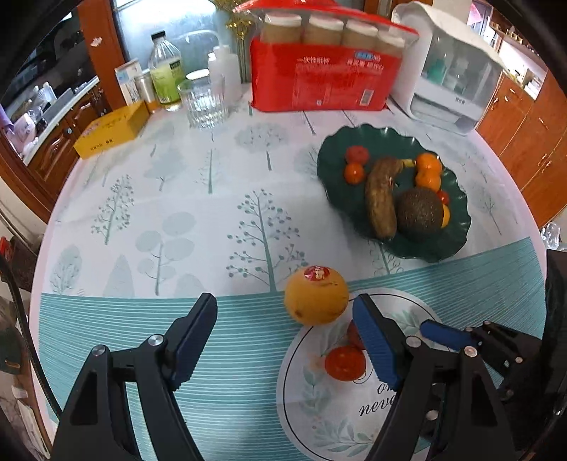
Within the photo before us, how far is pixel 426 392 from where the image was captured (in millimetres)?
45

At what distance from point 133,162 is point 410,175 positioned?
0.464 metres

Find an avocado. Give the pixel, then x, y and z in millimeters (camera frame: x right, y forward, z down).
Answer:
(420, 215), at (146, 196, -27)

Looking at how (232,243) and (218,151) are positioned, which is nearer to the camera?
(232,243)

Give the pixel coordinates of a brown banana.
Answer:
[381, 199]

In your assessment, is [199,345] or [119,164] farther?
[119,164]

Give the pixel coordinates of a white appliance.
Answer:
(454, 82)

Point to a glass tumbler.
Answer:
(204, 103)

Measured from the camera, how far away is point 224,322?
0.646ft

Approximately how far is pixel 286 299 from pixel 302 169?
187 mm

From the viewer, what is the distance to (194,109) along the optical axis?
1.014ft

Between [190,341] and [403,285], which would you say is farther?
[403,285]

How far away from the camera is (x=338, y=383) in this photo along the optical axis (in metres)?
0.170

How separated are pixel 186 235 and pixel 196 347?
0.597ft

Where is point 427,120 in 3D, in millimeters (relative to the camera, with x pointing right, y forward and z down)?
(352, 379, -289)

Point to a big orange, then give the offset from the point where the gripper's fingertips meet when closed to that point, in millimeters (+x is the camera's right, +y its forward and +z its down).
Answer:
(315, 300), offset (26, 29, 11)

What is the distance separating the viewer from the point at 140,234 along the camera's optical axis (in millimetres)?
238

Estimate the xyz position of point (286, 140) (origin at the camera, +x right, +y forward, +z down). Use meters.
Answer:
(0.007, 0.319, -0.156)

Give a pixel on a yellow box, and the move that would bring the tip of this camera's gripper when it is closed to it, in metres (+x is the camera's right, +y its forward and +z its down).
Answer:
(110, 129), offset (-0.355, 0.171, -0.263)

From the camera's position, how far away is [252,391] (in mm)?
167

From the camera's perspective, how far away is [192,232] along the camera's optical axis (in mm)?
242

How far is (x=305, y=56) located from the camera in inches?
9.72

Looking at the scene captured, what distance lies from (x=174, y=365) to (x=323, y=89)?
42.1 centimetres
